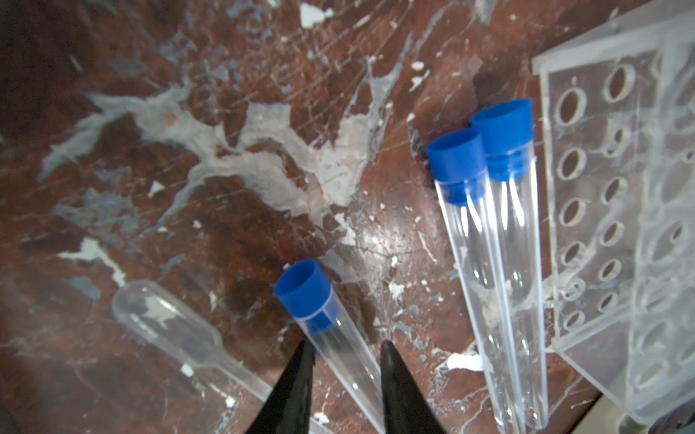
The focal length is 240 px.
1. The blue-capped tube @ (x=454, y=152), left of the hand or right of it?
right
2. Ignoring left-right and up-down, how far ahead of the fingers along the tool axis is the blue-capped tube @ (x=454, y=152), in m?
0.007
